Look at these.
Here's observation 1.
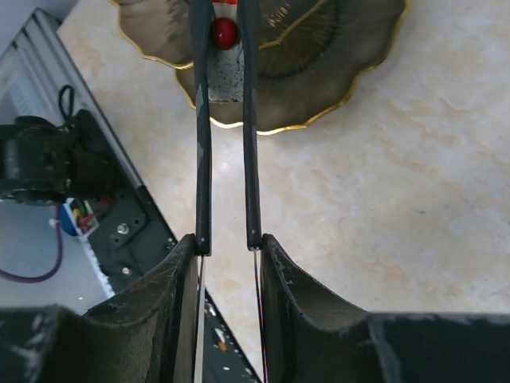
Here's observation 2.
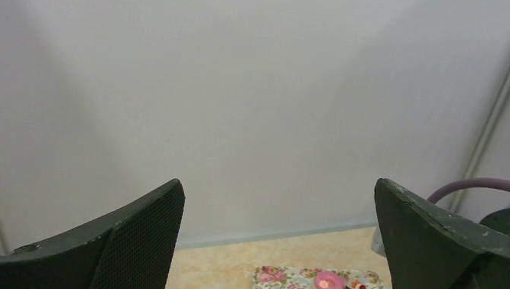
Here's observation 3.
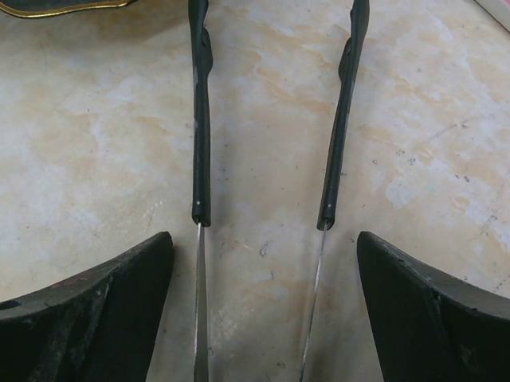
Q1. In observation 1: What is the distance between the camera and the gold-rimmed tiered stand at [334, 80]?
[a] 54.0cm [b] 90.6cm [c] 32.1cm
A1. [c] 32.1cm

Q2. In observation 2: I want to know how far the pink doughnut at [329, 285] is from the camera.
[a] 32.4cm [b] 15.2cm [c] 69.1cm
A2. [c] 69.1cm

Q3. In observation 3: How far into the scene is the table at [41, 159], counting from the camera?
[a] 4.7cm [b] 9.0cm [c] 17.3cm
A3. [c] 17.3cm

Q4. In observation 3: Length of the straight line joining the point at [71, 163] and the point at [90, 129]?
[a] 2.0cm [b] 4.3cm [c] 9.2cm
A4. [a] 2.0cm

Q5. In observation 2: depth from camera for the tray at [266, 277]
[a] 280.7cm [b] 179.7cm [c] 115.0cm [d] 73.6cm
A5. [d] 73.6cm

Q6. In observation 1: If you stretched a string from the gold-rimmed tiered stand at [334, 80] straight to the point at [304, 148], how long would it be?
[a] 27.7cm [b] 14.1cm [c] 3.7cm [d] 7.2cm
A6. [d] 7.2cm

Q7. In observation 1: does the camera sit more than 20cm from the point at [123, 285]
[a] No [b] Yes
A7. [b] Yes

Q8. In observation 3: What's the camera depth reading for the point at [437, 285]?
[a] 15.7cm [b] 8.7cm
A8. [b] 8.7cm

